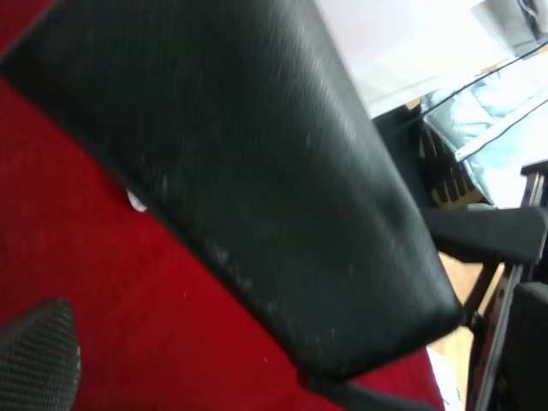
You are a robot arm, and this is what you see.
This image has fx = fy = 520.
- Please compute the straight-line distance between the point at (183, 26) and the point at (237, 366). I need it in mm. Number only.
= 386
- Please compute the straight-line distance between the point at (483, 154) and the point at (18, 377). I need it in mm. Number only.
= 1980
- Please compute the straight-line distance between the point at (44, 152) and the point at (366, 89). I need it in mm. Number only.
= 879
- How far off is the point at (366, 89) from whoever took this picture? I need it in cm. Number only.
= 113.9
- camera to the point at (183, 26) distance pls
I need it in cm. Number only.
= 11.6
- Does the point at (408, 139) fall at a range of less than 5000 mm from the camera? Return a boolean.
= true
